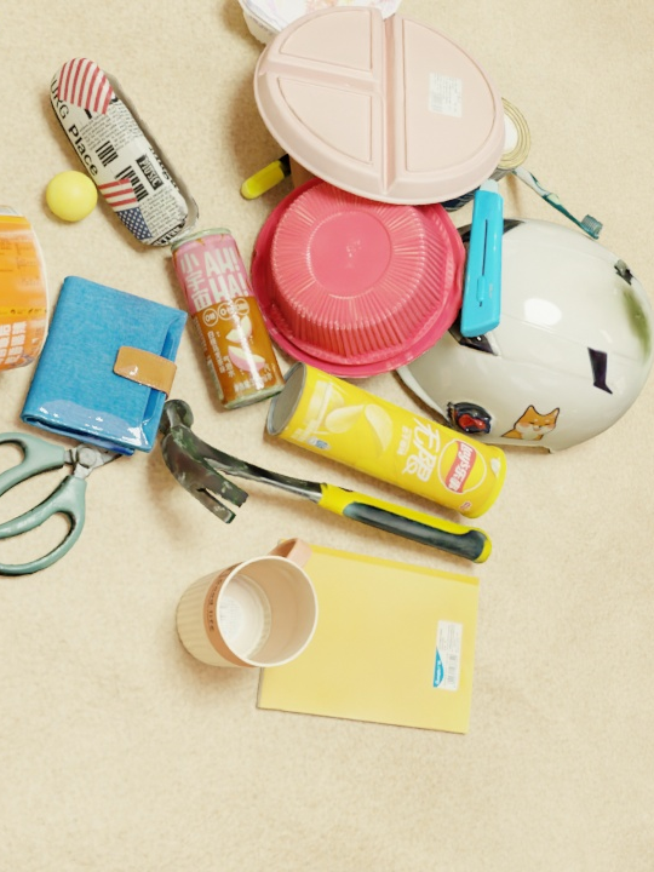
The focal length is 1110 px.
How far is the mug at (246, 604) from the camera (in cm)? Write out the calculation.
Edges: (176, 611), (318, 611)
True size across the line of sight ≈ 11.3 cm
Size in pixels = 318 − 176 = 142 px
Depth = focal length × true size ÷ size in pixels = 1110 × 11.3 ÷ 142 = 88.3 cm
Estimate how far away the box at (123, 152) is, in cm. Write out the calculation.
Edges: (61, 67), (175, 240)
True size across the line of sight ≈ 17.2 cm
Size in pixels = √((175 − 61)² + (240 − 67)²) = 207 px
Depth = focal length × true size ÷ size in pixels = 1110 × 17.2 ÷ 207 = 92.2 cm
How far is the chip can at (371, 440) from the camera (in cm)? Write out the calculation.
Edges: (275, 397), (501, 490)
True size across the line of sight ≈ 21.9 cm
Size in pixels = √((501 − 275)² + (490 − 397)²) = 244 px
Depth = focal length × true size ÷ size in pixels = 1110 × 21.9 ÷ 244 = 99.6 cm
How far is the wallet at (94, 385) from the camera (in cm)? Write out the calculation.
Edges: (130, 294), (81, 442)
True size across the line of sight ≈ 12.6 cm
Size in pixels = √((130 − 81)² + (442 − 294)²) = 156 px
Depth = focal length × true size ÷ size in pixels = 1110 × 12.6 ÷ 156 = 89.7 cm
